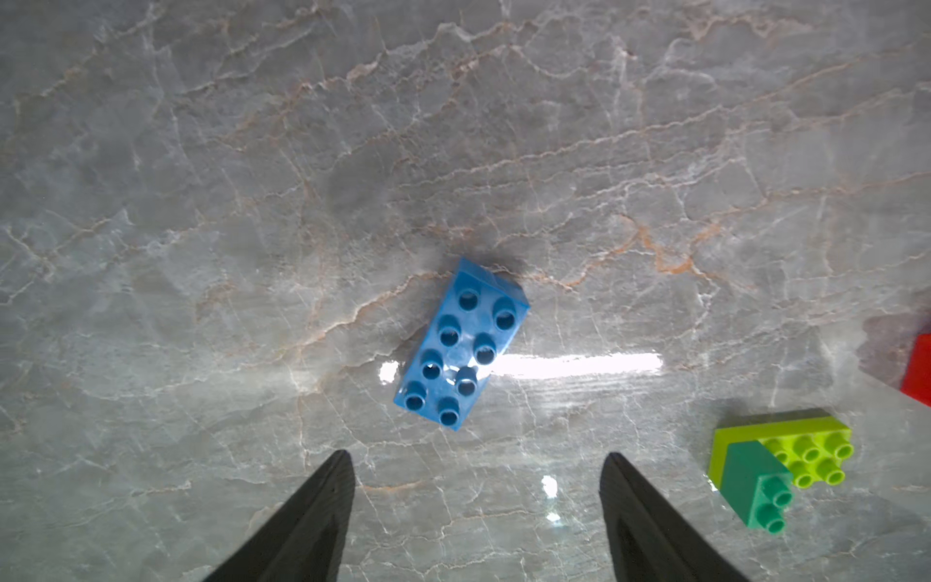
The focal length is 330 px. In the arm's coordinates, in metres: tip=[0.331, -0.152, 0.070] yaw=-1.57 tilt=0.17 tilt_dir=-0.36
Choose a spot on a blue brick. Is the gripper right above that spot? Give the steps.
Blue brick: pixel (461, 344)
Where the gripper would land: (467, 390)
Offset right in the picture ≈ -0.002 m
Offset up in the picture ≈ 0.018 m
Picture right, in the arm's axes = (cos(yaw), sin(yaw)) = (cos(-1.57), sin(-1.57)) = (0.001, -1.000)
Picture up, in the arm's axes = (-sin(yaw), cos(yaw)) = (1.000, 0.001)
Move = offset right * picture right + offset up * picture up = -0.002 * (0.001, -1.000) + 0.018 * (1.000, 0.001) = (0.018, 0.002) m
Goal = tip + move = (0.331, -0.152) + (0.018, 0.002) = (0.349, -0.150) m
Distance to move = sqrt(0.018^2 + 0.002^2) = 0.018 m
Lined up (within 0.02 m)? 0.018 < 0.02, so yes
